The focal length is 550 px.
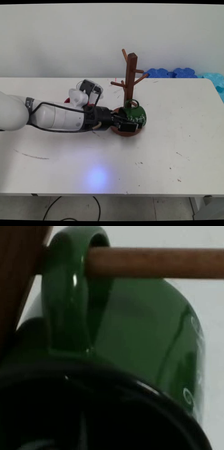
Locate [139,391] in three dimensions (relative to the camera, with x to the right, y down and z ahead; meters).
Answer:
(0.008, 0.016, 0.164)

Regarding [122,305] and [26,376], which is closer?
[26,376]

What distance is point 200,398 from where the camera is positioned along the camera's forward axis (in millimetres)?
191

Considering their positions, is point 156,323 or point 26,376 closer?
point 26,376

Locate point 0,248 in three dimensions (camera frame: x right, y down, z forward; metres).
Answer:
(-0.033, -0.026, 0.161)

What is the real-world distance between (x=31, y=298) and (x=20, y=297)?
176 millimetres

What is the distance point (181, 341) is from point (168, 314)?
12 mm

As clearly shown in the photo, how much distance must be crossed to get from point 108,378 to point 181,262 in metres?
0.04

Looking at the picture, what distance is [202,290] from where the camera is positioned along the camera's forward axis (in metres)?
0.43

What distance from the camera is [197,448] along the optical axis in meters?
0.17

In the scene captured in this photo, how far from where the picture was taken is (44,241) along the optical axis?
0.532ft

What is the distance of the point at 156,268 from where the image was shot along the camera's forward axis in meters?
0.16

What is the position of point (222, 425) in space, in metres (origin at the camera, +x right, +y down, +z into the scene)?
(0.071, 0.056, 0.350)

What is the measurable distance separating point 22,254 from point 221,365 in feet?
0.83

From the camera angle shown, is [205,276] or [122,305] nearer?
[205,276]

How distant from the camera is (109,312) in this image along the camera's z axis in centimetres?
18.4

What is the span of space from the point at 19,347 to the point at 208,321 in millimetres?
253

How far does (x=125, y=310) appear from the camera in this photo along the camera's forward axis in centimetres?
18.9

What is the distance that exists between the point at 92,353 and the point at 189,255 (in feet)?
0.14

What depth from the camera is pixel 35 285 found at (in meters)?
0.36

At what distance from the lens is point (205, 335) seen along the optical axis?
1.313ft
